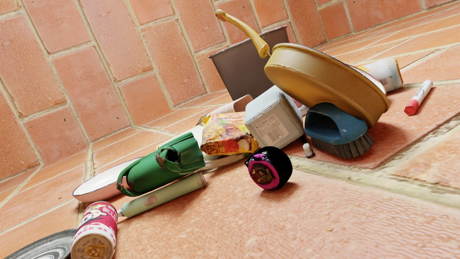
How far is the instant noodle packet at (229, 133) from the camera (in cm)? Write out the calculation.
Edges: (200, 146), (258, 146)
Real size parallel to the image plane ≈ 11.5 cm
Size in the image = 258 − 200 = 58 px
Focal length ≈ 330 px
Distance from the camera = focal length × real size ÷ size in the image = 330 × 11.5 ÷ 58 = 65.4 cm
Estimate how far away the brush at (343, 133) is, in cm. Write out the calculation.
Edges: (307, 111), (371, 146)
Real size parallel to the image plane ≈ 10.7 cm
Size in the image = √((371 − 307)² + (146 − 111)²) = 73 px
Distance from the camera = focal length × real size ÷ size in the image = 330 × 10.7 ÷ 73 = 48.4 cm
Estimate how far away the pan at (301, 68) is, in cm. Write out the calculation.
Edges: (216, 16), (383, 87)
Real size parallel to the image plane ≈ 30.4 cm
Size in the image = √((383 − 216)² + (87 − 16)²) = 181 px
Distance from the camera = focal length × real size ÷ size in the image = 330 × 30.4 ÷ 181 = 55.4 cm
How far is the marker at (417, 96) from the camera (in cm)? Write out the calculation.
Edges: (429, 80), (407, 114)
Real size parallel to the image plane ≈ 7.0 cm
Size in the image = √((429 − 407)² + (114 − 80)²) = 40 px
Distance from the camera = focal length × real size ÷ size in the image = 330 × 7.0 ÷ 40 = 57.8 cm
